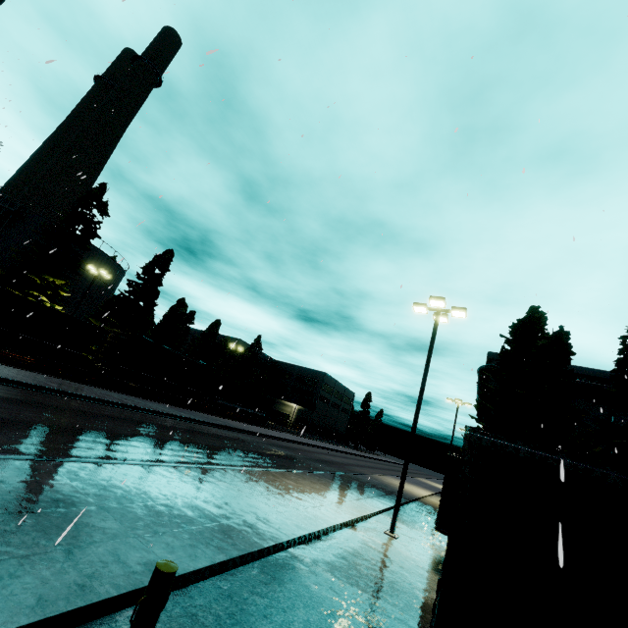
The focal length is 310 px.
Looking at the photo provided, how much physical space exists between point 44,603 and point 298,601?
4.03 metres

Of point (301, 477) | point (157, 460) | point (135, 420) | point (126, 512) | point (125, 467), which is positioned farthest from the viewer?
point (135, 420)

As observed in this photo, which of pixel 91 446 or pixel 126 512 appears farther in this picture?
pixel 91 446

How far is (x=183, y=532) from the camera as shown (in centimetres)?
641

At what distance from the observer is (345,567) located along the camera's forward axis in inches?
311

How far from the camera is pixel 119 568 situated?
4.64 m

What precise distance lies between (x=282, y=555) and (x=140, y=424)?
13.4 meters

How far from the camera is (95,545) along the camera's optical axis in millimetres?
4996

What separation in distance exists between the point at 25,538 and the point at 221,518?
13.5 ft

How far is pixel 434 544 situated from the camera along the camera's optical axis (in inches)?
524

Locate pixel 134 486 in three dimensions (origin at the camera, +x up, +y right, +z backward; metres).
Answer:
(-4.32, -4.50, -7.88)

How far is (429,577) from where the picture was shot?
923 centimetres

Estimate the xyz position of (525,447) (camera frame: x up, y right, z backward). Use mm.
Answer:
(-1798, 2838, -4215)

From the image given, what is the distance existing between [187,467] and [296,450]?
22.8m

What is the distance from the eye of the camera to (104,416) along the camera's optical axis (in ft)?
53.2

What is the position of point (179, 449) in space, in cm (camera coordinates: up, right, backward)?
(-634, -629, -1465)

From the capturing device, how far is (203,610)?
4.66m

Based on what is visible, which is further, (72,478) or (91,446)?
(91,446)

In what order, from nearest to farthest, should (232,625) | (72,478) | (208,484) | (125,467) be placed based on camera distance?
(232,625) < (72,478) < (125,467) < (208,484)

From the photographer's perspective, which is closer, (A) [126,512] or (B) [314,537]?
(A) [126,512]

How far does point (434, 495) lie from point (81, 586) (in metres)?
39.2

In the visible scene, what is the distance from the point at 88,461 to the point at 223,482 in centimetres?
427

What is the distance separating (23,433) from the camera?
9.67 m
